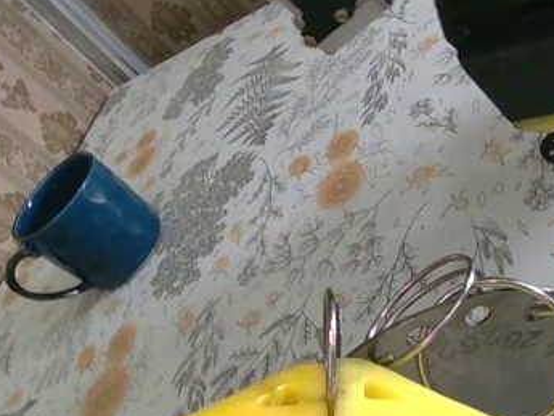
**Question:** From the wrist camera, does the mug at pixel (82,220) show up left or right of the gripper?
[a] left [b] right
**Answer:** a

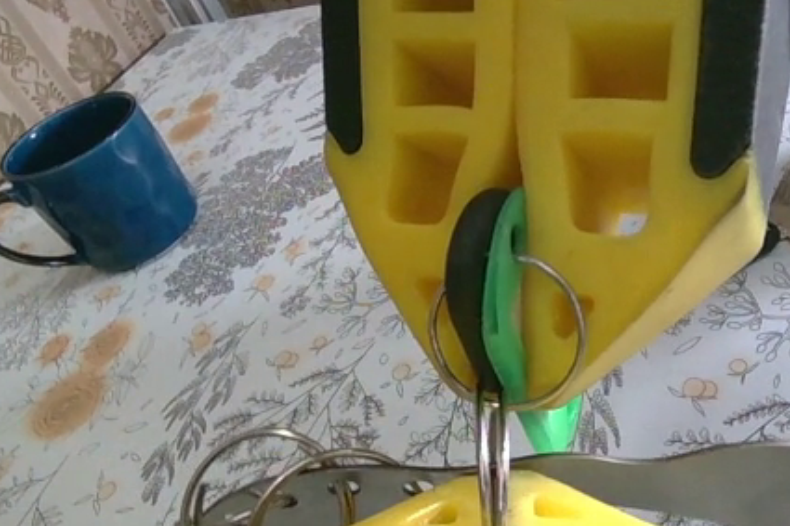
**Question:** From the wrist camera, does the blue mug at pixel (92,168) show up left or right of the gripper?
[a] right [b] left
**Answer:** b

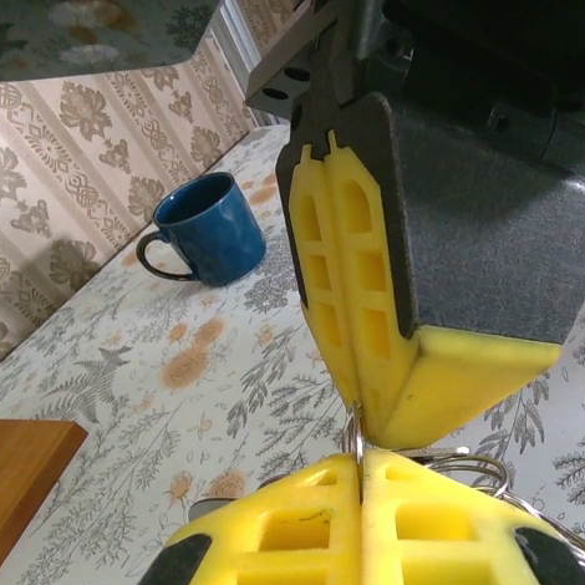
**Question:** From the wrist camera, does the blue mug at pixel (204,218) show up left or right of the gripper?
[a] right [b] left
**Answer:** b

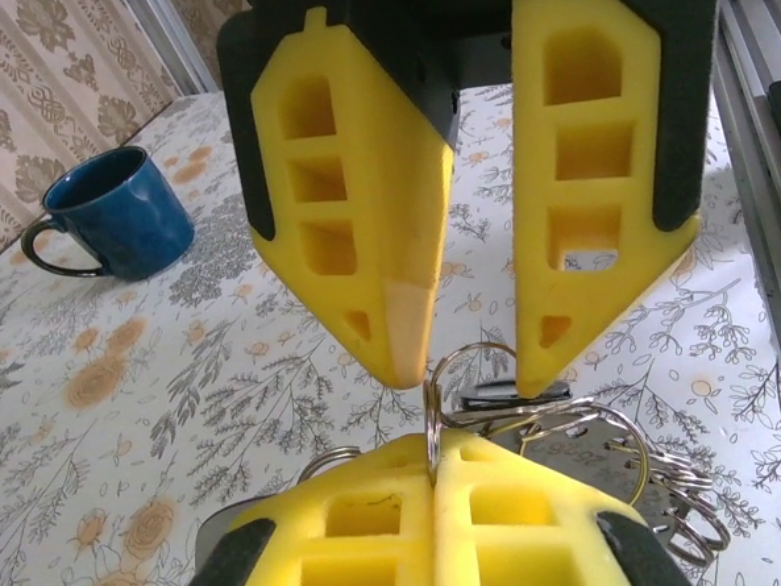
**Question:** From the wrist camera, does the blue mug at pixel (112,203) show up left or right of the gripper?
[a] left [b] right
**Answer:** a

